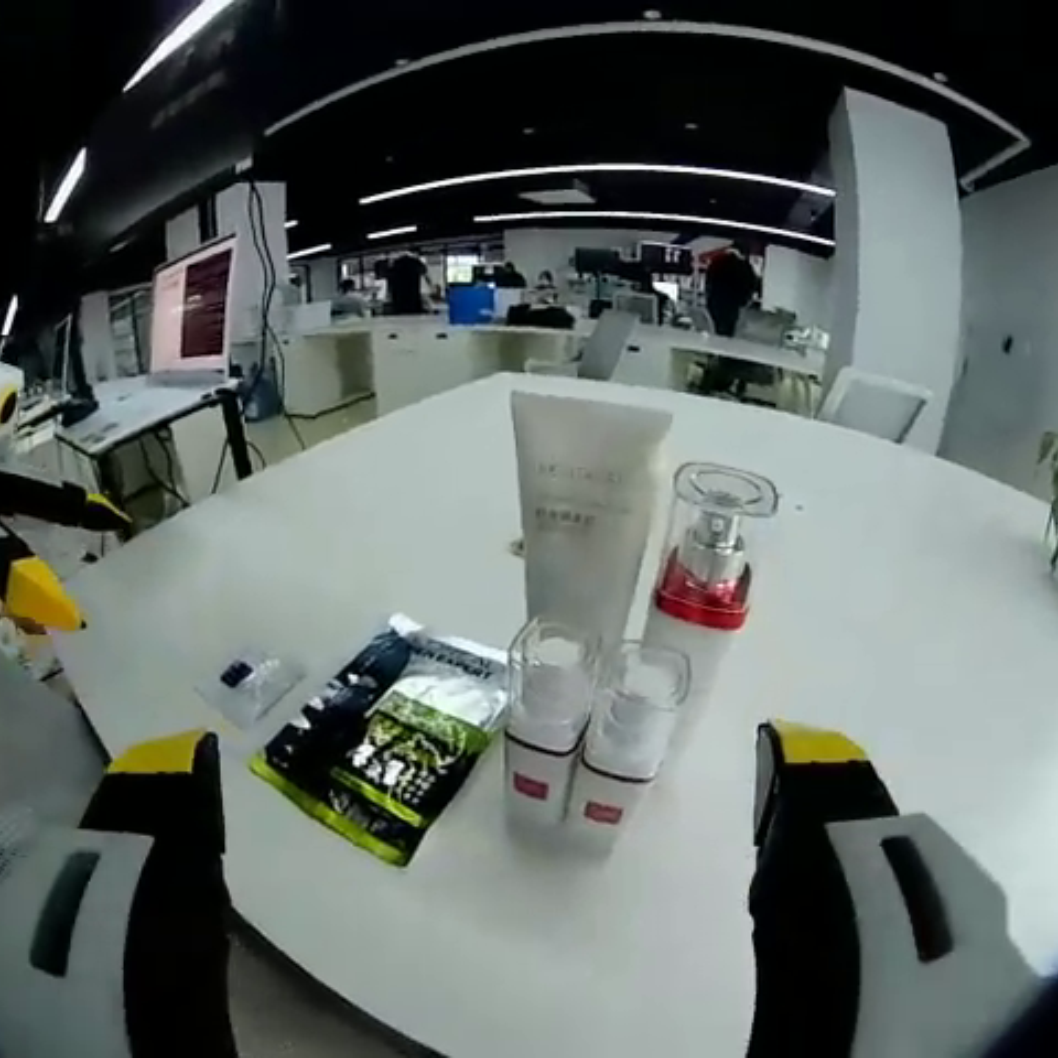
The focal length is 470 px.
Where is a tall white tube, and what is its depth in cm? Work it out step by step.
Position in the image: (585, 519)
Edges: (520, 511), (651, 532)
Size in pixels = sqrt((651 - 520)^2 + (532 - 511)^2) = 133 px
Real size ≈ 5.2 cm
Depth = focal length * real size / size in pixels = 470 * 5.2 / 133 = 18.4 cm
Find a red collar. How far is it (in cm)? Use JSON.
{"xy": [702, 598], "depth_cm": 15.5}
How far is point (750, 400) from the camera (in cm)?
300.0
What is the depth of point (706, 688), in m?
0.17
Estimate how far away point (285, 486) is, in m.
0.60
